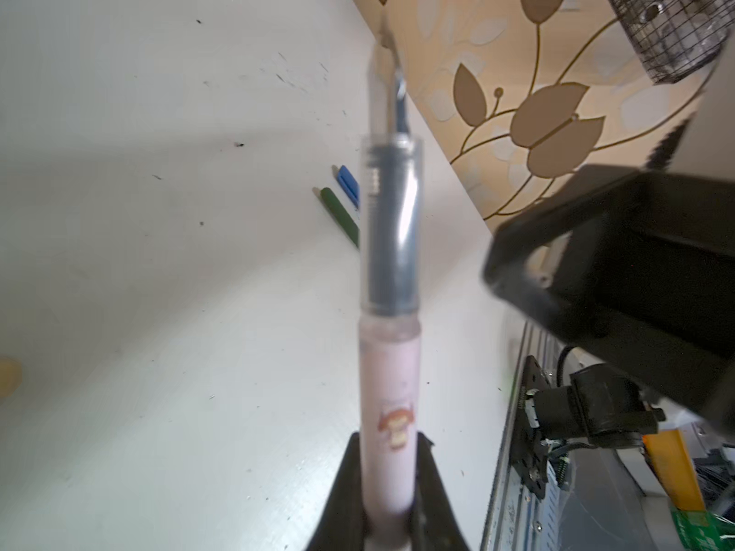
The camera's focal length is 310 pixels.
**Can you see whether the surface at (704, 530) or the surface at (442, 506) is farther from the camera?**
surface at (704, 530)

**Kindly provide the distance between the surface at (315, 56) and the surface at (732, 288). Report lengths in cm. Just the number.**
47.3

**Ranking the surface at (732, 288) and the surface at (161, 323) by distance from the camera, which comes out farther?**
surface at (161, 323)

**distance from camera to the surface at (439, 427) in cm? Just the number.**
31.4

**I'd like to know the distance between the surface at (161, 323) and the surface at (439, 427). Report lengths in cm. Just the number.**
26.1

